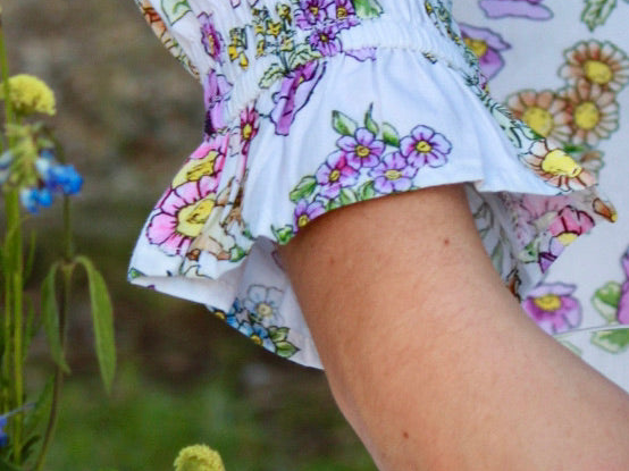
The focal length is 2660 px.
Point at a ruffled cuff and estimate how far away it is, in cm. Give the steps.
Location: (347, 166)
Edge pixels: (143, 232), (565, 153)
Apparent span = sqrt((565 - 143)**2 + (232 - 153)**2) = 429 px
Physical span ~ 12.5 cm
Distance = focal length * physical span / apparent span = 2660 * 12.5 / 429 = 77.5 cm
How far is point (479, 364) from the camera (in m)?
0.70
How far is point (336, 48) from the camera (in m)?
0.77
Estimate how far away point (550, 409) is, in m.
0.68
